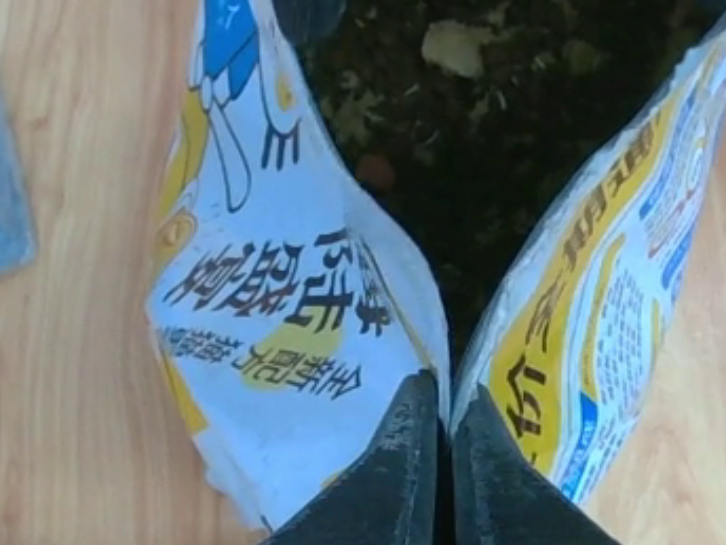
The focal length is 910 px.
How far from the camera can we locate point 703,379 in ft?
1.256

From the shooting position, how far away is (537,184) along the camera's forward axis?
0.883 feet

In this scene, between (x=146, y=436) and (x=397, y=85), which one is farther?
(x=146, y=436)

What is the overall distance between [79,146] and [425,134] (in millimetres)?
213

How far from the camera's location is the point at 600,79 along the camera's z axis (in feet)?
0.880

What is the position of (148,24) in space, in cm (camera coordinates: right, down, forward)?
(-10.0, -11.7, 44.5)

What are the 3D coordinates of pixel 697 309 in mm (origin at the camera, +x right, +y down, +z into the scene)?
(148, 16, 390)

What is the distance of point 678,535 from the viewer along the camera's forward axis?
1.210 feet

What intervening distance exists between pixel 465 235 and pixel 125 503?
207mm

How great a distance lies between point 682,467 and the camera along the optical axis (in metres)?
0.375

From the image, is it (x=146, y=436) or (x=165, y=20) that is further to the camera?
(x=165, y=20)

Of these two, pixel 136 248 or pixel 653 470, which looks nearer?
pixel 653 470

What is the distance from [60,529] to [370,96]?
9.15 inches

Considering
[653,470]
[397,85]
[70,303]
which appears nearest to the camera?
[397,85]

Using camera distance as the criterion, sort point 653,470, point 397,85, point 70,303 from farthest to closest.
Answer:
point 70,303
point 653,470
point 397,85

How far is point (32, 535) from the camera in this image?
1.290 ft

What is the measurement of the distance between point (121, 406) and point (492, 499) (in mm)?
332

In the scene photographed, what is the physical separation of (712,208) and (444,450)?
32.8 cm

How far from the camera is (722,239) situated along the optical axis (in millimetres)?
396

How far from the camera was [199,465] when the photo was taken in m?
0.393

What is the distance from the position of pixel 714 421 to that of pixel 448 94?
0.649ft

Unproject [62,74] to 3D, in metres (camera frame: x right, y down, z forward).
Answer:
(-0.139, -0.092, 0.443)

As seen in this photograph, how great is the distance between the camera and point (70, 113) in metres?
0.438
